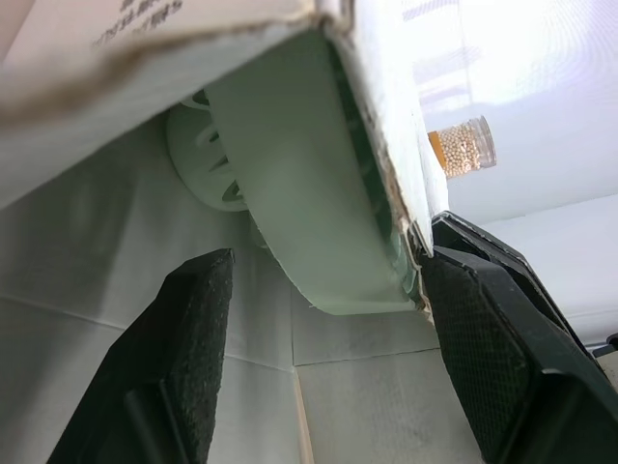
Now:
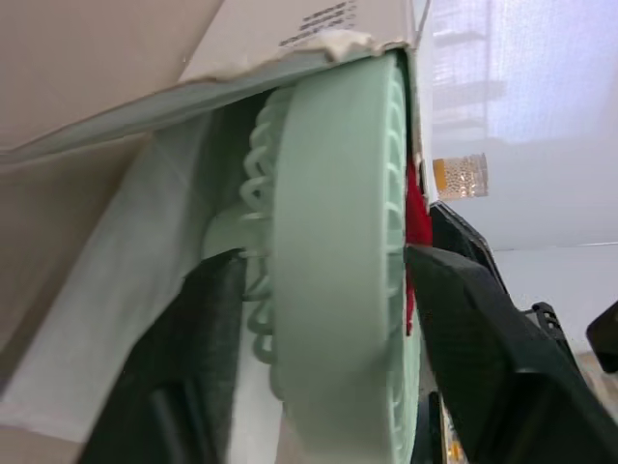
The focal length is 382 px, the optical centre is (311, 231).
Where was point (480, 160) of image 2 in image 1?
[480, 125]
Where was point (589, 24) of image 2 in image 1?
out of view
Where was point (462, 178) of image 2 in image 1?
[462, 149]
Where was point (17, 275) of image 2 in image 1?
out of view
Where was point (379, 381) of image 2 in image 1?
moved
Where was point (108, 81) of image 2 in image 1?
out of view
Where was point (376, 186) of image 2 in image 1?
moved
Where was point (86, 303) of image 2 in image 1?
out of view
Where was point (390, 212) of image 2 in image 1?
moved
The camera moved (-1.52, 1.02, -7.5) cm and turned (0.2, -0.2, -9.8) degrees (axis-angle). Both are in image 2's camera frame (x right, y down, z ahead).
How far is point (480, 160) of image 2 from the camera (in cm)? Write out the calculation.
Same point in image 1: (480, 125)
Lens distortion: small
Corrected for the turn = (480, 125) rotated by (-0.2, 0.2, 9.8) degrees = (497, 157)
Disparity in x = 497 − 480 = 17 px
Pixels from centre = 497 − 311 = 186 px
Depth = (focal length × move right − pixels from centre × move ahead) ÷ disparity = (382 × (-1.52) − 186 × (-7.5)) ÷ 17 = (-580.64 − (-1395)) ÷ 17 = 814.36 ÷ 17 = 47.9 cm
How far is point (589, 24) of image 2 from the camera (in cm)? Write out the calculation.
Same point in image 1: out of view, so can't triangulate
Depth ≈ 66.4 cm
